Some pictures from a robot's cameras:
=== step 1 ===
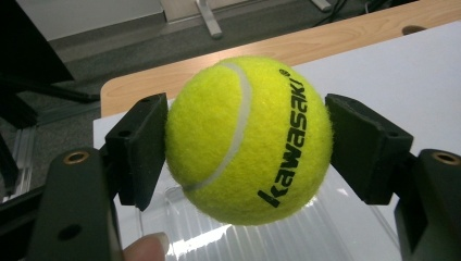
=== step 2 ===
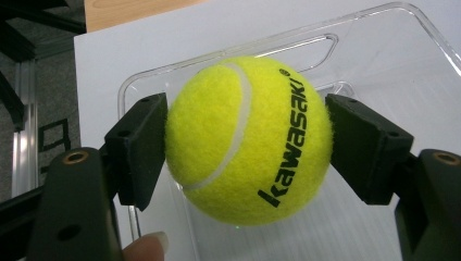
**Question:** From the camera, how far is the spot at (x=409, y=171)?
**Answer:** The depth of the spot at (x=409, y=171) is 0.073 meters.

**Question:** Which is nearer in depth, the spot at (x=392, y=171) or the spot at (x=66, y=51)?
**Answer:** In the comparison between the spot at (x=392, y=171) and the spot at (x=66, y=51), the closer to the camera is the spot at (x=392, y=171).

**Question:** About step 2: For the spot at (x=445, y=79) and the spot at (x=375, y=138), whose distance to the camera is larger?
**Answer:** Comparing the spot at (x=445, y=79) with the spot at (x=375, y=138), the object at greater depth is the spot at (x=445, y=79).

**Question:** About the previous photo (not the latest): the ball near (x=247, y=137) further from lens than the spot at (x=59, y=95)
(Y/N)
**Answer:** N

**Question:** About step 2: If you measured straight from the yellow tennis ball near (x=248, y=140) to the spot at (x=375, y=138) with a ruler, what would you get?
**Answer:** From the yellow tennis ball near (x=248, y=140) to the spot at (x=375, y=138) it is 0.042 meters.

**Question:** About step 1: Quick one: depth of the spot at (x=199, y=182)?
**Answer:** The spot at (x=199, y=182) sits 0.090 meters from the camera.

